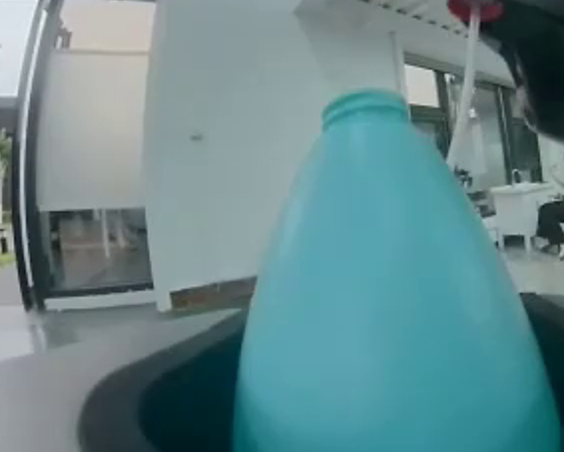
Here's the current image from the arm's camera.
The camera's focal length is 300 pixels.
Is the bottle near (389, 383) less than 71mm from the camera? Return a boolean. true
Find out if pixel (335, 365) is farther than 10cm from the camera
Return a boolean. false
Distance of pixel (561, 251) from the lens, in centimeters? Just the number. 218.8
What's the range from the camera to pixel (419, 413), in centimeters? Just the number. 5.3
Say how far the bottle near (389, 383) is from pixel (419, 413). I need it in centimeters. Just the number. 0.9
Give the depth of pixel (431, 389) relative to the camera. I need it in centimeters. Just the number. 5.3
